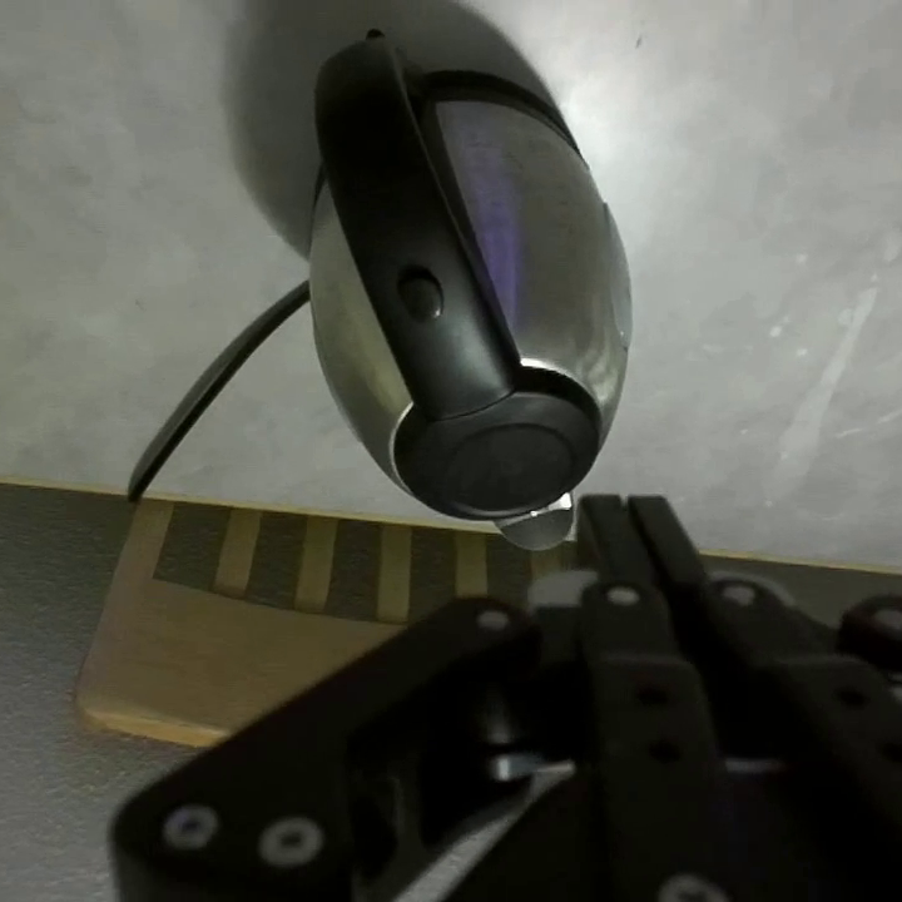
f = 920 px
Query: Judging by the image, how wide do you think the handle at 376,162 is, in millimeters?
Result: 36
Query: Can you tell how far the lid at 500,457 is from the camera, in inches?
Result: 14.2
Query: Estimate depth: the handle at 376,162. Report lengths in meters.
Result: 0.307
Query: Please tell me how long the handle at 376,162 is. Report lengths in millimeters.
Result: 138
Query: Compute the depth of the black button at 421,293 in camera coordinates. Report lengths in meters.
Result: 0.315
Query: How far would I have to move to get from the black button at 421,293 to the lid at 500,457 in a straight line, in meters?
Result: 0.078
